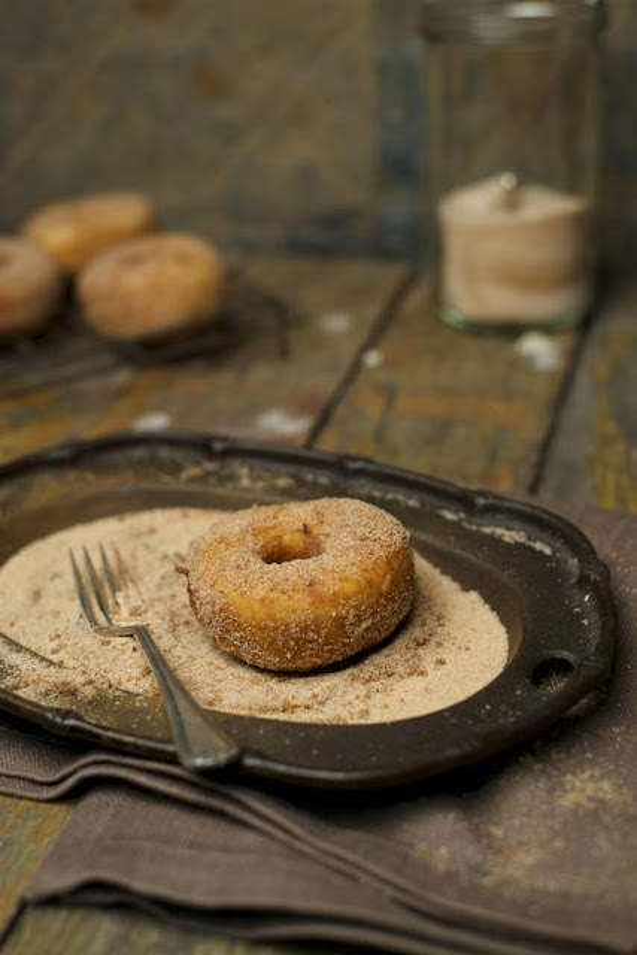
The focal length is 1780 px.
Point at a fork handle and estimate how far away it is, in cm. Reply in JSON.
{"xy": [187, 715], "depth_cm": 60.2}
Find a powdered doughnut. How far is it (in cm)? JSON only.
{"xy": [300, 582], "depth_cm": 64.0}
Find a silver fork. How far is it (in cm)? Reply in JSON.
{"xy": [173, 691], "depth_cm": 61.3}
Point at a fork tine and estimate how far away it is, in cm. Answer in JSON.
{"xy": [97, 587], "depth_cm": 69.4}
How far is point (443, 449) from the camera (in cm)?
89.7
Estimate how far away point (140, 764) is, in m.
0.606
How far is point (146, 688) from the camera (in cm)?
63.0
